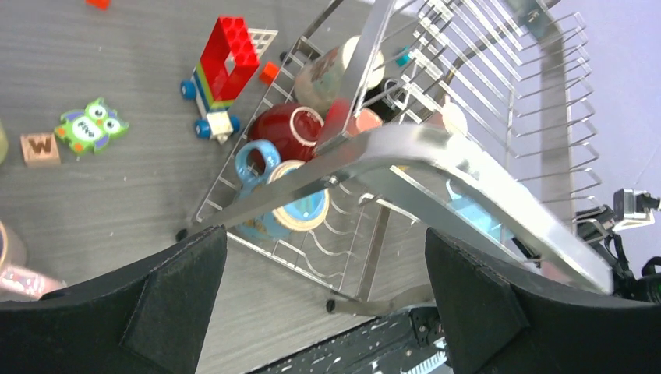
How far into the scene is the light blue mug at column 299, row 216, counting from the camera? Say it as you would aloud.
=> fifteen inches
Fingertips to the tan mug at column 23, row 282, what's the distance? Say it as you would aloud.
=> twelve inches
